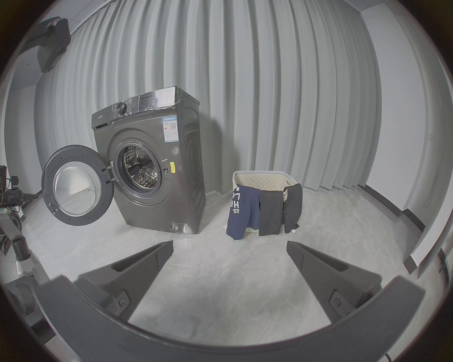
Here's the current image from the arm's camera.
Set the gripper width for the dark blue garment at (244, 209): how wide is it?
About 163 mm
Tell me which of the dark blue garment at (244, 209) and the basket at (262, 180) is more distant from the lens.
The basket
